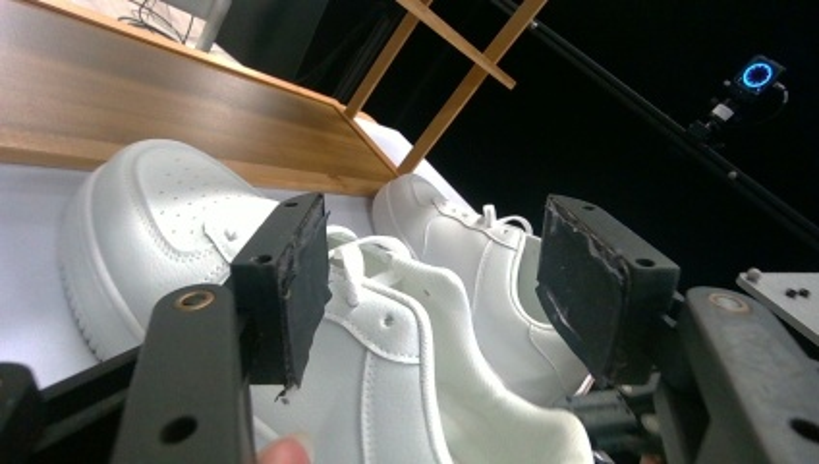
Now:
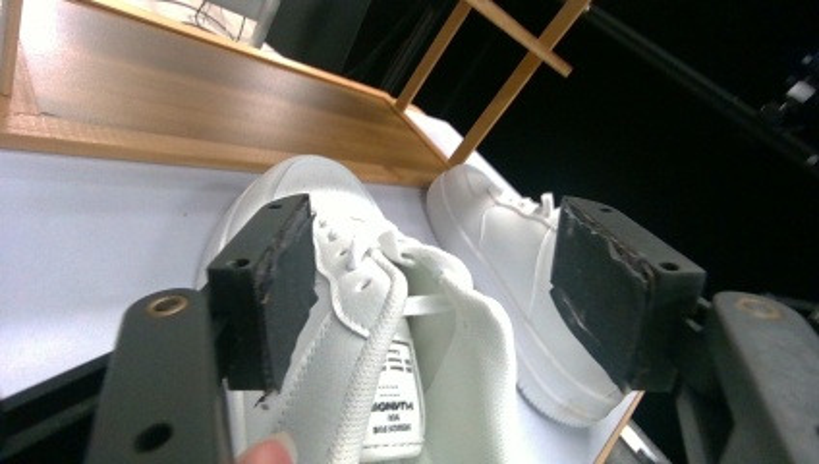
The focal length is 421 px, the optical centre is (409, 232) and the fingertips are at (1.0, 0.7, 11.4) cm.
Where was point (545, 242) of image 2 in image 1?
[486, 253]
